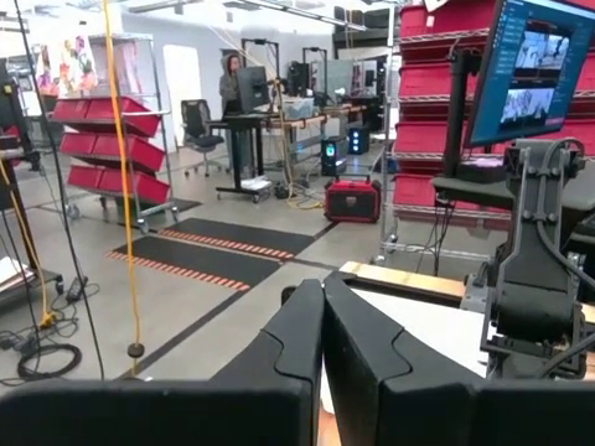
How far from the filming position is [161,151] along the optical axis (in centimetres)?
357.8

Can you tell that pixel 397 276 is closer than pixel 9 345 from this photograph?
Yes

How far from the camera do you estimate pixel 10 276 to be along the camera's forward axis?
2469 millimetres

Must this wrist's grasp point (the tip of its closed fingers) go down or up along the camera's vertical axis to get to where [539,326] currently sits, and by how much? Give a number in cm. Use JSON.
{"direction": "down", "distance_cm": 7.4}

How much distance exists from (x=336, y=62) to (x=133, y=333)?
14.423 feet

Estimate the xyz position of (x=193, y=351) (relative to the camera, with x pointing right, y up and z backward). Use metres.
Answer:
(-0.538, -0.665, -2.065)

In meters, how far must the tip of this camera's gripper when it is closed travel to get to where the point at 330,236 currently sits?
3.35

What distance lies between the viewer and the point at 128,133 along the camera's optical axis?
3.42 metres

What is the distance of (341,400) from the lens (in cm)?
8.4

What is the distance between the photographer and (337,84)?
5.41 metres

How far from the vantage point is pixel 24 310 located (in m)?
2.47

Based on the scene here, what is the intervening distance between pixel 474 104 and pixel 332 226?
100.76 inches

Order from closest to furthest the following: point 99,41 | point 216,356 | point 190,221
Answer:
1. point 216,356
2. point 99,41
3. point 190,221

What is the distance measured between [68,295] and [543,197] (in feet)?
9.33

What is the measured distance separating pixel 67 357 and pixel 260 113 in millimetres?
2939

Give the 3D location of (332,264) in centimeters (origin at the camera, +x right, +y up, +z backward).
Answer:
(25.5, -30.2, -293.9)

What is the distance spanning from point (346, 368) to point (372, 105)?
5734 millimetres

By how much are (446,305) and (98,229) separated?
3.63m

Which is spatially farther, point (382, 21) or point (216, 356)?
point (382, 21)

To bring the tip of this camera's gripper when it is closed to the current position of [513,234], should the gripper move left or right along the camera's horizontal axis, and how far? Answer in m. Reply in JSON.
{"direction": "right", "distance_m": 0.218}

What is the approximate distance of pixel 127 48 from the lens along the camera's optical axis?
3380 mm

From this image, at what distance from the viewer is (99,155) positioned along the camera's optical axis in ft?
11.26

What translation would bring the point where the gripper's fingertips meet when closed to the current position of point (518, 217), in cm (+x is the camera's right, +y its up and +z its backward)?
(22.6, 2.6, -31.7)

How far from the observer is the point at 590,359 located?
0.68m

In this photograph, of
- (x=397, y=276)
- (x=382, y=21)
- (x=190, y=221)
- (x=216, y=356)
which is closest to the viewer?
(x=397, y=276)

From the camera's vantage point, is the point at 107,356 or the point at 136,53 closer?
the point at 107,356

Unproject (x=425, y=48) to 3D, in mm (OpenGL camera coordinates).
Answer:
(746, 1016, -2351)
